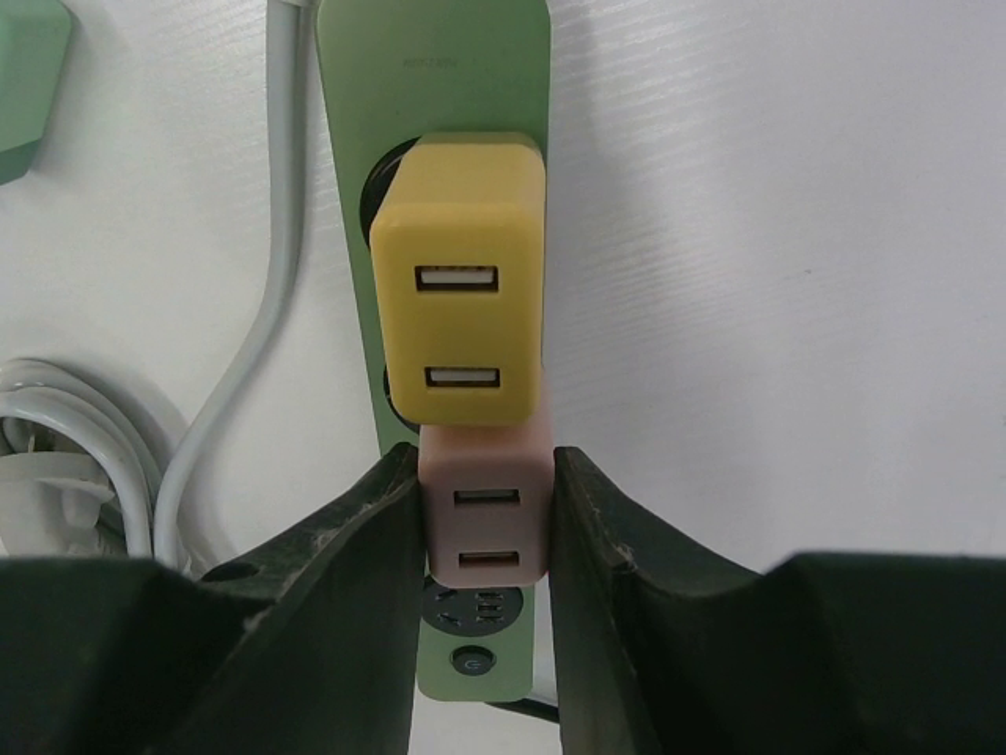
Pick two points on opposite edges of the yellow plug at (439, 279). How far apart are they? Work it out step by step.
Actual span ≈ 2.5 cm
Edge pixels: (376, 279), (543, 279)
Span in the image = 543 − 376 = 167 px
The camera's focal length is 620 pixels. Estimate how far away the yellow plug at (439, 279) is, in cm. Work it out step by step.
Depth = focal length × actual span / span in the image = 620 × 2.5 / 167 = 9.3 cm
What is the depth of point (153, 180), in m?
0.16
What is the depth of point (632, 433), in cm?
19.7
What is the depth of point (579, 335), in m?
0.18
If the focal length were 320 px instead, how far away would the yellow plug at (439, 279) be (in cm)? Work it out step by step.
Depth = focal length × actual span / span in the image = 320 × 2.5 / 167 = 4.8 cm
